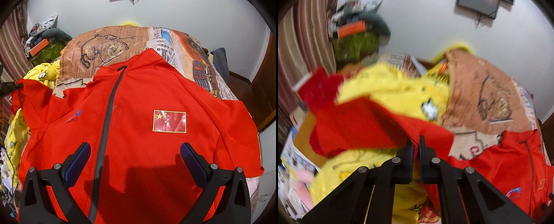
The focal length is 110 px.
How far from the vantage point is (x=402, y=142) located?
147 mm

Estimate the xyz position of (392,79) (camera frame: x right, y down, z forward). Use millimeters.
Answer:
(-58, -80, 260)

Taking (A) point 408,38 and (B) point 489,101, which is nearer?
(B) point 489,101

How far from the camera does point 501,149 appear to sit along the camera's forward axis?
24.9 cm

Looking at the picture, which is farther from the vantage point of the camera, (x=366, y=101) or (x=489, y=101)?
(x=489, y=101)

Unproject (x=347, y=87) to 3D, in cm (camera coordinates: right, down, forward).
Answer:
(-15.2, -5.5, 20.3)

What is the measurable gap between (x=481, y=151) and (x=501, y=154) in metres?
0.077

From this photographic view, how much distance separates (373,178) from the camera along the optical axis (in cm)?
6.0

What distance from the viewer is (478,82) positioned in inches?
11.44

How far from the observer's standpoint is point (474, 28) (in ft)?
2.287

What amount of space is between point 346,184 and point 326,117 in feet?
0.631

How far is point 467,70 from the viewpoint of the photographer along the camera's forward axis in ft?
0.963

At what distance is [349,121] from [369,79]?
0.111 meters

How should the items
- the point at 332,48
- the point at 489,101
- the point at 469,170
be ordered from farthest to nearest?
the point at 332,48 > the point at 489,101 > the point at 469,170

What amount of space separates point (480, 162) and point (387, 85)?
317mm

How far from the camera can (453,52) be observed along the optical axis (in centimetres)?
35.4

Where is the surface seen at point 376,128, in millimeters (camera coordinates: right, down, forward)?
(-66, 27, 169)

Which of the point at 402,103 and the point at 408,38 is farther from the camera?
the point at 408,38

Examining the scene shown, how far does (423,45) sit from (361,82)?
41.46 inches

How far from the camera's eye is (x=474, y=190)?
0.045 meters

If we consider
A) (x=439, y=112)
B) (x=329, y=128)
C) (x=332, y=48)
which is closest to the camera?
(x=329, y=128)

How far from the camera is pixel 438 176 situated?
64 mm

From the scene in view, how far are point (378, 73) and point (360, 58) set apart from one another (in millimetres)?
880
